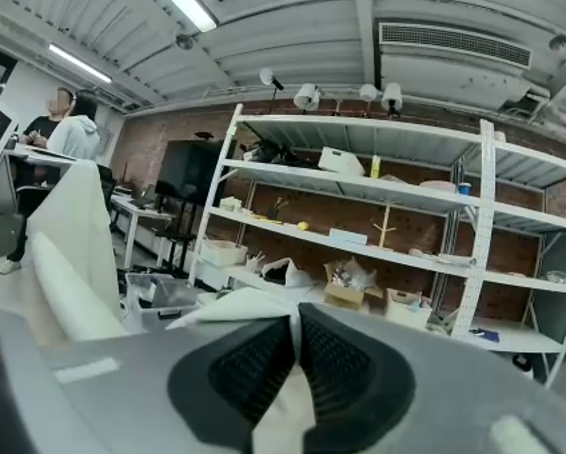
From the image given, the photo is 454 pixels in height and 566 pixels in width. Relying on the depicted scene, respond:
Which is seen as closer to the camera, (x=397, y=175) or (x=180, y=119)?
(x=397, y=175)

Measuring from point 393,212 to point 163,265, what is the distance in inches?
113.61

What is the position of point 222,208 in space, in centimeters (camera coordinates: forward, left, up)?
(158.4, 48.7, 13.9)

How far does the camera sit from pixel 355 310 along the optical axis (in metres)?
1.145

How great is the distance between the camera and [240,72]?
2249 mm

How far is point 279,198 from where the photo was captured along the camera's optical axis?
2.068 meters

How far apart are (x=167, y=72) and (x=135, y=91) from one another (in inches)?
39.09

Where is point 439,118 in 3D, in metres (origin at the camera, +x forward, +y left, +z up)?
(1.467, -1.539, 1.048)

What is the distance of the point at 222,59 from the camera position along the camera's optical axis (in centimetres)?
202.7

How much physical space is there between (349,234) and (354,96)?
1.520 meters

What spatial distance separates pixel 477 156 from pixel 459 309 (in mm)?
1105

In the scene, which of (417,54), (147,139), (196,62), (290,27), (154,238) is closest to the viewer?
(417,54)

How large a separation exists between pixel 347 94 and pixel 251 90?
3.979ft

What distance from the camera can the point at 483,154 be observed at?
2.727 feet

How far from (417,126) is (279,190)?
1.407 meters

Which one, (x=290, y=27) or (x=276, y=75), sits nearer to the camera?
(x=290, y=27)

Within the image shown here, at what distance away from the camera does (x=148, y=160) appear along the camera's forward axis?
3156 mm

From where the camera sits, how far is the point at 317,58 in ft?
5.615

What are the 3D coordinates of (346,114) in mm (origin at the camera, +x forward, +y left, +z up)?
(1868, -665, 1195)

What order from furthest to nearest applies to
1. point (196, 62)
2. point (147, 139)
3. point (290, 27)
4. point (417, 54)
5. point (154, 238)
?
point (147, 139) > point (154, 238) > point (196, 62) > point (290, 27) > point (417, 54)

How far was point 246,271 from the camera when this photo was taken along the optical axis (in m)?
1.543

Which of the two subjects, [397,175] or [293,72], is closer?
[397,175]

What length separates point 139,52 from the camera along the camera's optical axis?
75.42 inches
